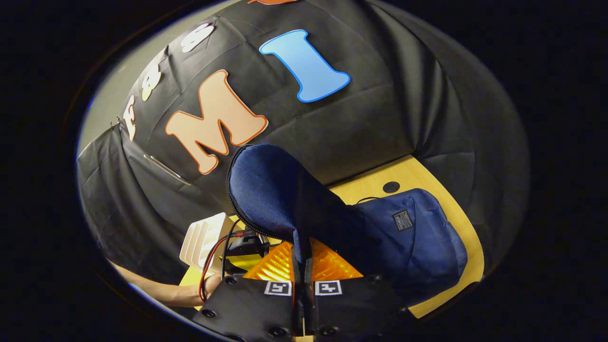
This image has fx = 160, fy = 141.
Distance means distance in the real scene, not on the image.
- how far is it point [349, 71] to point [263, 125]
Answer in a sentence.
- Between point [349, 71] and point [263, 125], the distance is 31.4 cm.
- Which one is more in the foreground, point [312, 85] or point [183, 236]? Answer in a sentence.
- Of point [312, 85] and point [183, 236], nearest the camera position is point [312, 85].
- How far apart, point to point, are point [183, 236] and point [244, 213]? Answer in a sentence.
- The estimated distance from point [244, 213] to point [183, 236] is 110.5 cm.
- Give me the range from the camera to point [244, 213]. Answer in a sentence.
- The estimated depth of point [244, 213] from the camera is 11.4 cm.
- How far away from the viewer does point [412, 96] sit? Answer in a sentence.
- Point [412, 96] appears at a camera distance of 31.7 cm.
